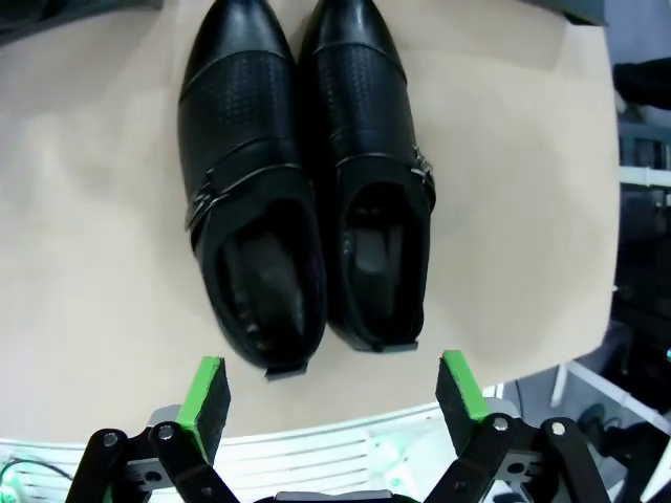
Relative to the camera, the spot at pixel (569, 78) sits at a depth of 34cm.
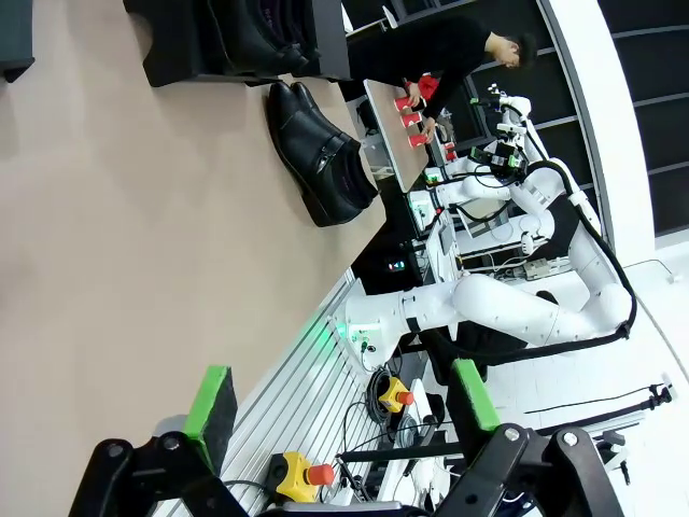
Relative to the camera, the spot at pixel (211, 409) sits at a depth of 11cm.
